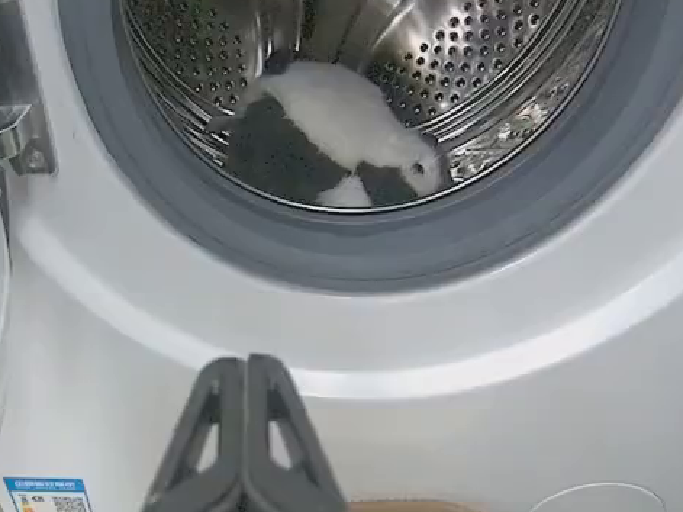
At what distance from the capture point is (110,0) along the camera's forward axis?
370mm

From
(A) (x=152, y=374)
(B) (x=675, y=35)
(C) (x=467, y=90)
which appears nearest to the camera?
(B) (x=675, y=35)

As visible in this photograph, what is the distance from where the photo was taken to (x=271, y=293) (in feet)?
1.551

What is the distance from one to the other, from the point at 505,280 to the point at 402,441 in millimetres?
144

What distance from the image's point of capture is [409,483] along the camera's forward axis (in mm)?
548

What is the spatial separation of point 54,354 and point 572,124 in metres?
0.368

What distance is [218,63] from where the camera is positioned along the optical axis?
2.409 ft

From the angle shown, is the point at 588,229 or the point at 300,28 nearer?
the point at 588,229

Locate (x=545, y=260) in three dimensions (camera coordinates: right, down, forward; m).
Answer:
(0.127, 0.004, 0.465)

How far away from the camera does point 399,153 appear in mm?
639

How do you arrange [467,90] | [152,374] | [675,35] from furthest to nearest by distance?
[467,90] → [152,374] → [675,35]

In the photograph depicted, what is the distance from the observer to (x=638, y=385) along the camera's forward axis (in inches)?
19.66

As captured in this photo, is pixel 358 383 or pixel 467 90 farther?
pixel 467 90

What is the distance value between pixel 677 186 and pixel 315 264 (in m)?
0.219

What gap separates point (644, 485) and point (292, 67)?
0.446m

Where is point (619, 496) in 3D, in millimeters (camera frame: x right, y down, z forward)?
(218, 190, 563)

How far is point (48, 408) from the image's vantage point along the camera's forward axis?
1.617 ft

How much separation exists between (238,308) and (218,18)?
378 mm

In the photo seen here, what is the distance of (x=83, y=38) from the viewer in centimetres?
37.8

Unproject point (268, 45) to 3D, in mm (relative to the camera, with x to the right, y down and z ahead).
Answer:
(-77, -215, 752)

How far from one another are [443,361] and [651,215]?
0.521ft

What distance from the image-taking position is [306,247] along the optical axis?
1.529 feet

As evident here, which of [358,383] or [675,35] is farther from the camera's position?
[358,383]
